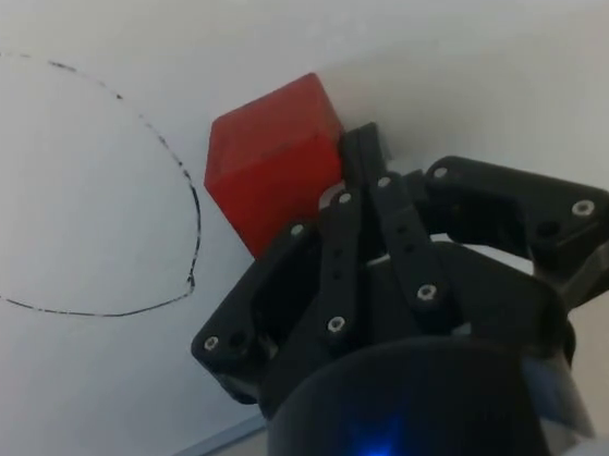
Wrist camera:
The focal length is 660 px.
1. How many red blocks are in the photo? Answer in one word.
One
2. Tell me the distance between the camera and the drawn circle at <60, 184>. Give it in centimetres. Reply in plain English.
Depth: 29.7 cm.
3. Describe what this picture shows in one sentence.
A black robotic gripper is at a red block on a white surface, next to a curved black line.
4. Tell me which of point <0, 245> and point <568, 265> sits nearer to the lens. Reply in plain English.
It looks like point <568, 265> is nearer.
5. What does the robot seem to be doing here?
The gripper seems to be picking up or placing a red block beside a line drawn on the white surface.
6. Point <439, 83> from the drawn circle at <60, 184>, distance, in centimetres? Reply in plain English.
Just about 17.0 cm.
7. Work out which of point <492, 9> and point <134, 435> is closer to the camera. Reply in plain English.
The nearer one is point <492, 9>.
